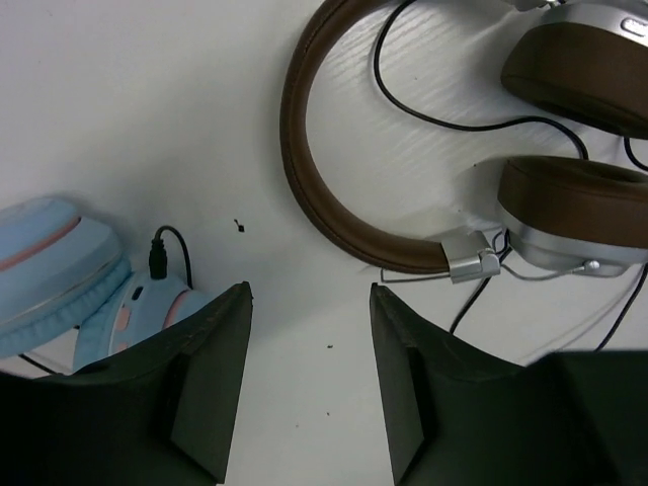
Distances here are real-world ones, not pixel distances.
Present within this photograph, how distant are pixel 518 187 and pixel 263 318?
169 millimetres

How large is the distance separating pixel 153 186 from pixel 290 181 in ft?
0.275

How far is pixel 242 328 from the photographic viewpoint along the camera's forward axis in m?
0.139

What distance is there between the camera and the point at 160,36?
192mm

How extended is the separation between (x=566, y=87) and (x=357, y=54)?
9.7 cm

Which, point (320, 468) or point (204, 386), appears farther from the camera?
point (320, 468)

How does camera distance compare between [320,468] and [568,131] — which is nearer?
[568,131]

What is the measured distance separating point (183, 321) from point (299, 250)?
139 mm

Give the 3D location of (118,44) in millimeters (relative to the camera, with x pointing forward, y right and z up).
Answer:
(192, -102, 98)

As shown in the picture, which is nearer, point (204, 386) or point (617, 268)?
point (204, 386)

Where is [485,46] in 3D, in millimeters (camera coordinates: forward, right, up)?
(201, 81, 101)

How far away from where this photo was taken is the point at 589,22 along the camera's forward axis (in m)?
0.148

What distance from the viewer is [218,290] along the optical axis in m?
0.249

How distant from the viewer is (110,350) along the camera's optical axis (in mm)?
179

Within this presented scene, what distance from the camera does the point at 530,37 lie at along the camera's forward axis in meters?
0.170

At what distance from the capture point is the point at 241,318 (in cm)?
13.7

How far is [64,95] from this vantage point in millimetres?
200
